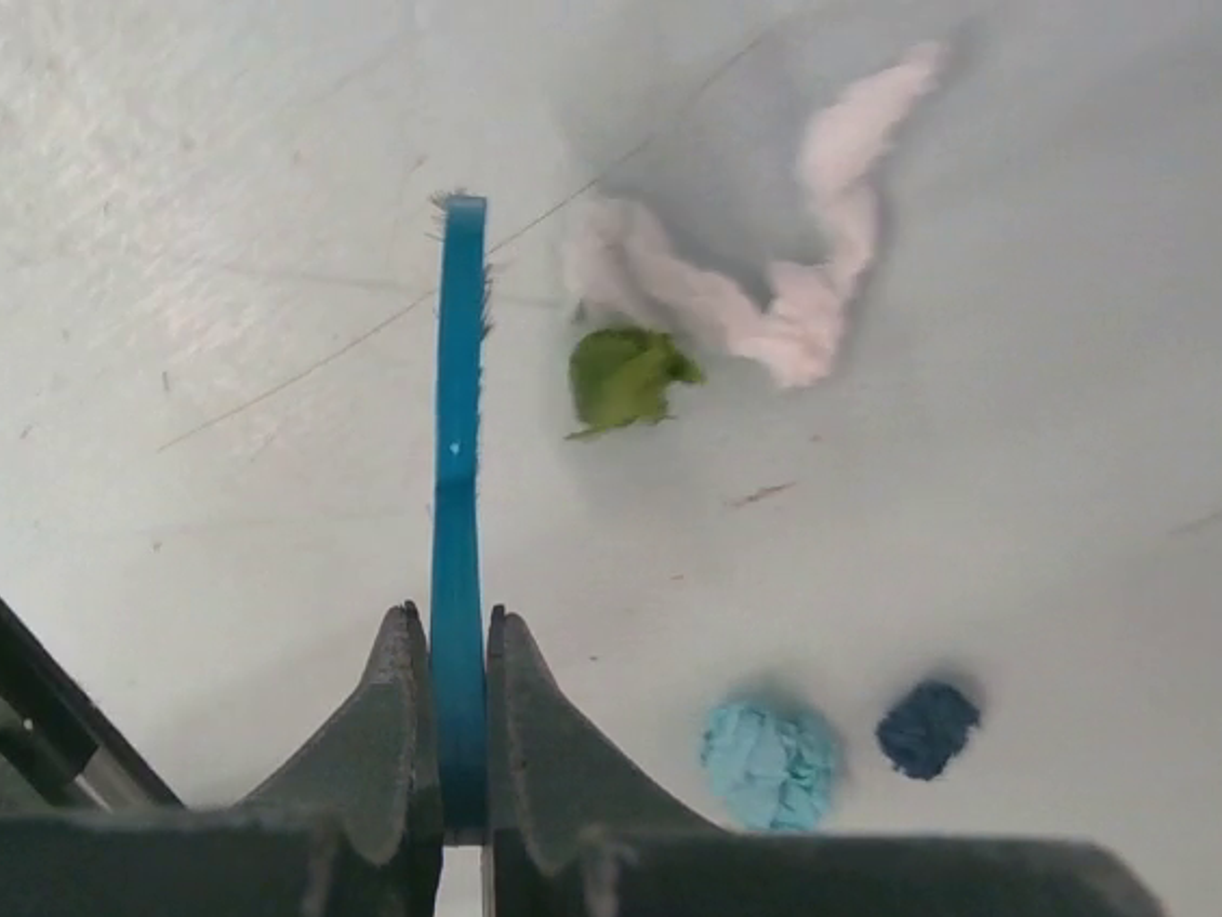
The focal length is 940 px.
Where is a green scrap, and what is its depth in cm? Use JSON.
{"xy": [628, 375], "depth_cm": 28.3}
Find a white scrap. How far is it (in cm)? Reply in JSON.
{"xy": [801, 282], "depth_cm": 27.3}
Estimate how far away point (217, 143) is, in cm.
27.3
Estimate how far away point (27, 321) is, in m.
0.30
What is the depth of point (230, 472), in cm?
32.2
